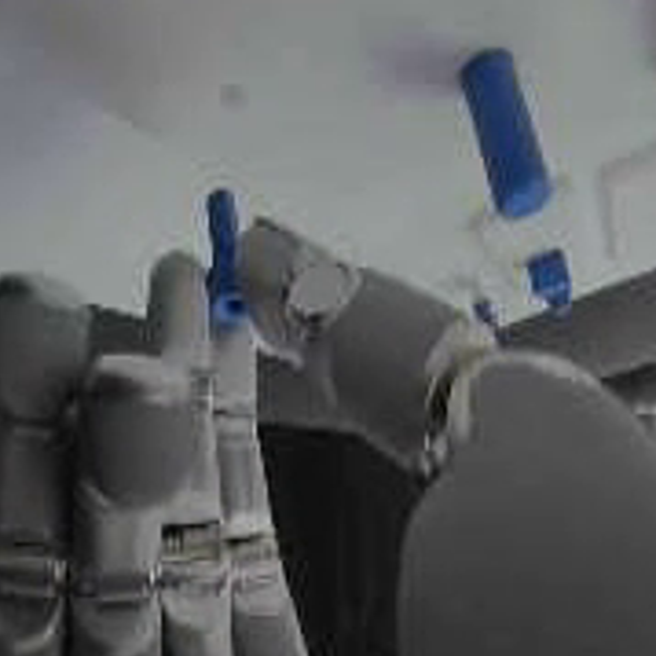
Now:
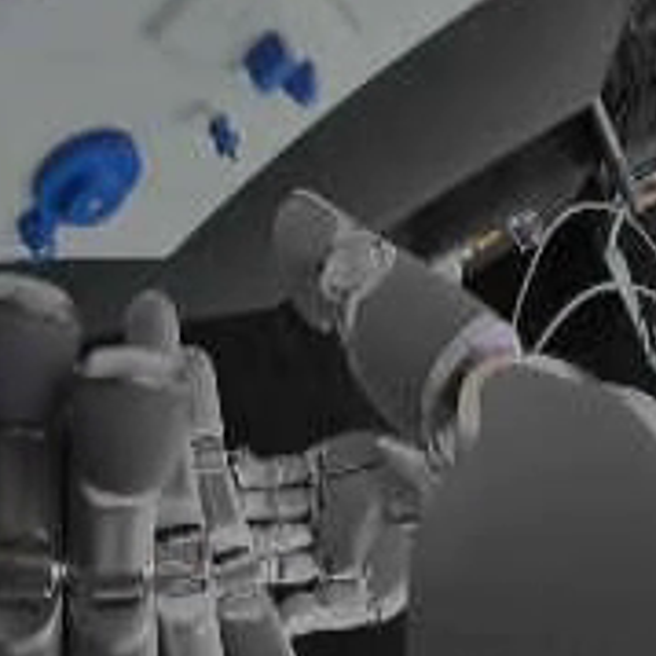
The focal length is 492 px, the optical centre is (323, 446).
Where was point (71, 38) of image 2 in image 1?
[419, 210]
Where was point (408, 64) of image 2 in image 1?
[626, 286]
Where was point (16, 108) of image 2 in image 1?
[345, 244]
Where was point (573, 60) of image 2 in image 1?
out of view
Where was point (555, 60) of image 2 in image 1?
out of view
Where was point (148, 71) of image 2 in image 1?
[454, 252]
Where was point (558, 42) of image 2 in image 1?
out of view
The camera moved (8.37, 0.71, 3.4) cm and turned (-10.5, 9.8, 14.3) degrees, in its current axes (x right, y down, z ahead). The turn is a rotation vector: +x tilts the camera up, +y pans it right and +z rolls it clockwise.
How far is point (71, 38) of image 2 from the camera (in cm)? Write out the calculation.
Match in image 1: (419, 210)
Lens distortion: too large to triangulate
Estimated depth ≈ 15.7 cm
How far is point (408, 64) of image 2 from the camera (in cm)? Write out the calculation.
Match in image 1: (626, 286)
Lens distortion: too large to triangulate
Estimated depth ≈ 32.4 cm
